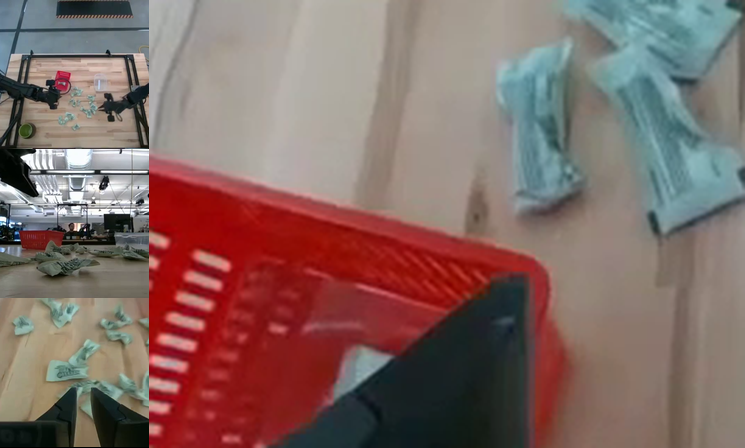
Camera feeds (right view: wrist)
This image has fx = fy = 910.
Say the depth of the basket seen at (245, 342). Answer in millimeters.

314mm.

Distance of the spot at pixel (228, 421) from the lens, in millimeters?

308mm.

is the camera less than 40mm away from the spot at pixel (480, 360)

No.

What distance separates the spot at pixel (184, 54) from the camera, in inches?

14.9in.

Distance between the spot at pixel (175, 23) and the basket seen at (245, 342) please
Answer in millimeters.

147mm.

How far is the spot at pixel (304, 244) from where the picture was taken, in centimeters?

28.5cm.

